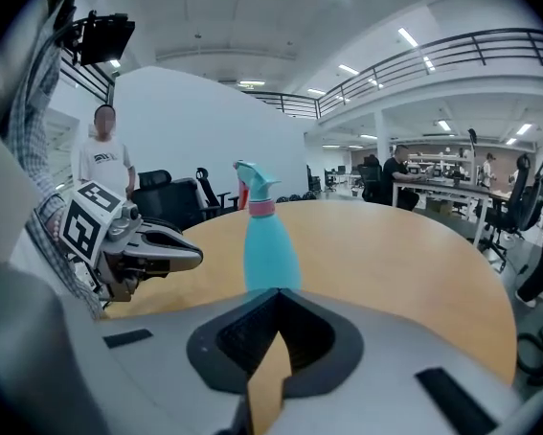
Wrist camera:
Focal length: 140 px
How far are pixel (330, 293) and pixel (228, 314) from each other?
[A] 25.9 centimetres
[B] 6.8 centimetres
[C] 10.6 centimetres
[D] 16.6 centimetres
D
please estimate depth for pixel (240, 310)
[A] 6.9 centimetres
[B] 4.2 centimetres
A
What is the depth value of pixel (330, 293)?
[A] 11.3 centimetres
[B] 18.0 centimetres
B
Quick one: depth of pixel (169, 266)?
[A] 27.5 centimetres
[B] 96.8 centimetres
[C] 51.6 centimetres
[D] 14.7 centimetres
D
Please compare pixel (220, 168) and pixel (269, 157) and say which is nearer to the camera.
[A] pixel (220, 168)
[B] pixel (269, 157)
A
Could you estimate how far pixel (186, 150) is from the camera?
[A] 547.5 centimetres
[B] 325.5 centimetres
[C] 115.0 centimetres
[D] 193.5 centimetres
D
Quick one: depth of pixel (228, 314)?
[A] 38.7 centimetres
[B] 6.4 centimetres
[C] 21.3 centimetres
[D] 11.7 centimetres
B
